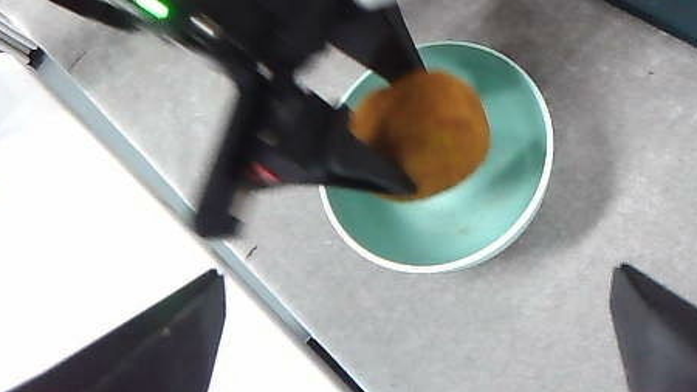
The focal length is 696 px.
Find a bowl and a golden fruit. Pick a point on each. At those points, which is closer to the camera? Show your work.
Bowl: at (508, 192), depth ≈ 36.5 cm
Golden fruit: at (419, 132), depth ≈ 29.0 cm
Depths: 29.0 < 36.5
Closer: golden fruit
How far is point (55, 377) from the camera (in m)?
0.09
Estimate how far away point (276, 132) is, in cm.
22.8
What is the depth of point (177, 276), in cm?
41.9
